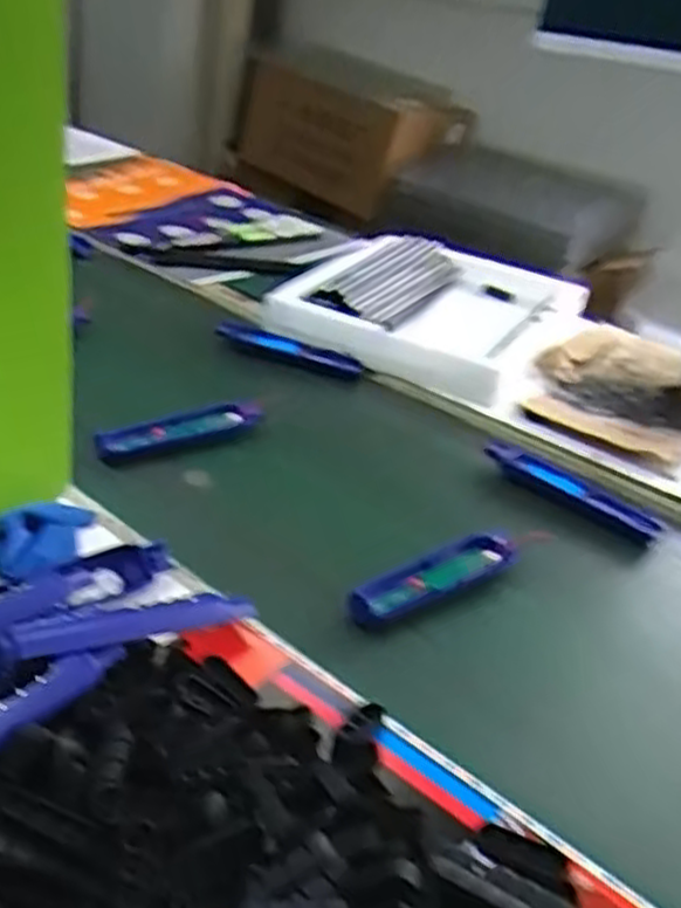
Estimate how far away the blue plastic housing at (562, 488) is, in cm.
79.7
